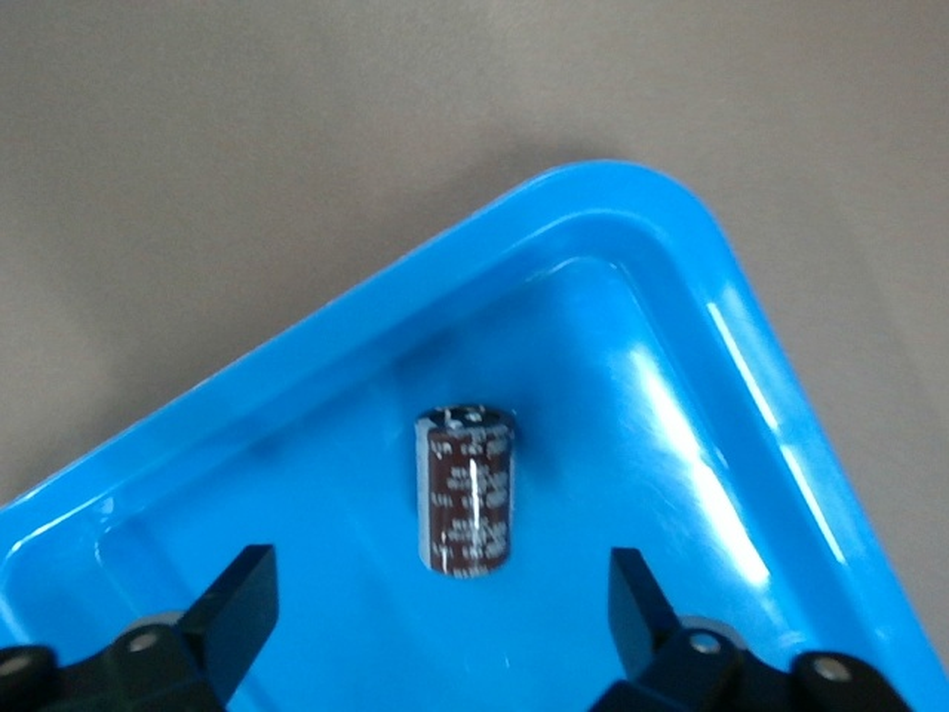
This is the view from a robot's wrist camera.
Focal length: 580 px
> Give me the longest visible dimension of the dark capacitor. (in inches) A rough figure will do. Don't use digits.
Two inches
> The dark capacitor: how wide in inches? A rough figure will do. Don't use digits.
One inch
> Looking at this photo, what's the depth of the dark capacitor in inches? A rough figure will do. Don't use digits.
Six inches
